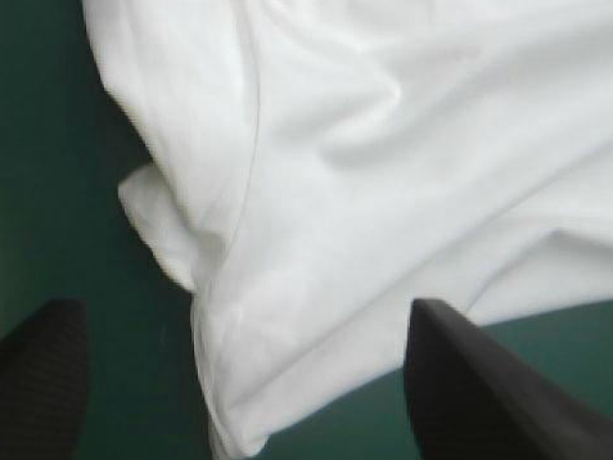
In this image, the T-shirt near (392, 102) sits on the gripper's right.
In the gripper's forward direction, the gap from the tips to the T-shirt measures 20.5 cm.
